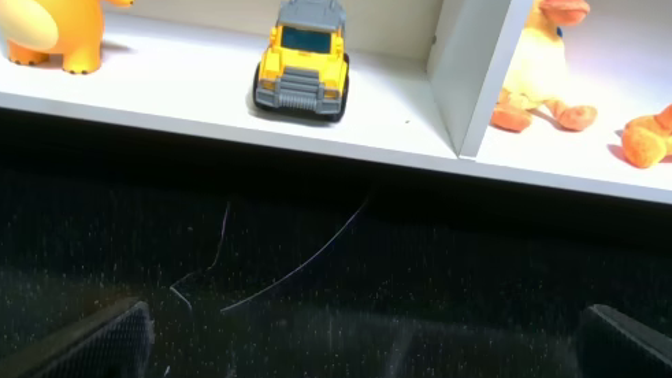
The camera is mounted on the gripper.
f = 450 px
Out of the spot at (167, 99) and the spot at (460, 200), the one further from the camera is the spot at (460, 200).
The 3D distance between the spot at (460, 200) and the spot at (212, 188) comes to 23.2 centimeters.
The range from the camera to the spot at (212, 188) is 38.6 centimeters.
Of the spot at (107, 323) and the spot at (244, 32), the shallower in depth is the spot at (107, 323).
Along the camera's viewing axis, the spot at (170, 265) is 30.4 centimeters out.
The camera is separated from the spot at (459, 7) by 35.1 centimeters.
Measured point to point, the spot at (167, 99) and the spot at (244, 32) are 17.4 centimeters apart.
